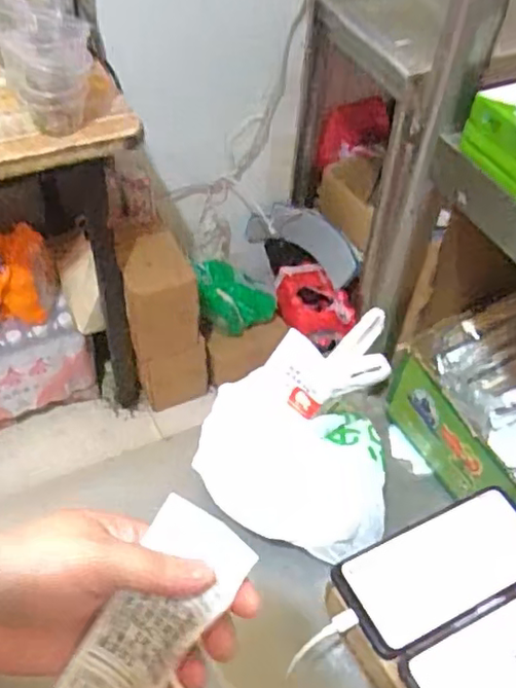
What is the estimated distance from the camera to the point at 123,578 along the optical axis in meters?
0.277

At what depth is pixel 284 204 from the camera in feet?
5.089

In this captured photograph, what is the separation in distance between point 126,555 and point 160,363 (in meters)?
1.145

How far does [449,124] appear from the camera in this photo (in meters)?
0.491

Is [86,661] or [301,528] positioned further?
[301,528]

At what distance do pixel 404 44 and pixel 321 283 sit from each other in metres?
0.614

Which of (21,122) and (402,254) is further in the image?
(21,122)

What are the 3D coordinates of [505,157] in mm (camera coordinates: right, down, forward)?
(158, -116, 439)

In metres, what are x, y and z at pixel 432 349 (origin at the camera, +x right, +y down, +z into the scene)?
(0.167, 0.008, 0.636)

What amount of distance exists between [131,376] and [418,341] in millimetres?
1016

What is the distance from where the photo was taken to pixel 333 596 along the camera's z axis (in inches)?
18.33

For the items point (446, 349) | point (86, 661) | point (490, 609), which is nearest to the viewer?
point (86, 661)

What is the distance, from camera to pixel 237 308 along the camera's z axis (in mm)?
1481

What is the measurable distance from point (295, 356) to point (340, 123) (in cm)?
106.9

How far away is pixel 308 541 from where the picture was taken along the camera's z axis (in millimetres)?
536

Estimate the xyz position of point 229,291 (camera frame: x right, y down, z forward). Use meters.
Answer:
(-0.063, -0.107, 1.467)

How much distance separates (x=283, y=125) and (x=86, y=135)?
587 mm

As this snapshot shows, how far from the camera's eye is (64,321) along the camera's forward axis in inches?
54.82

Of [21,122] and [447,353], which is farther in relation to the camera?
[21,122]

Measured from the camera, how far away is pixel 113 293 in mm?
1384

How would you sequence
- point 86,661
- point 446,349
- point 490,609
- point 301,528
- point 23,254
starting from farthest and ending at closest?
1. point 23,254
2. point 446,349
3. point 301,528
4. point 490,609
5. point 86,661

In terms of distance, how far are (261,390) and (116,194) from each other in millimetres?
838

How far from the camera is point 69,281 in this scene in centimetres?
139.7
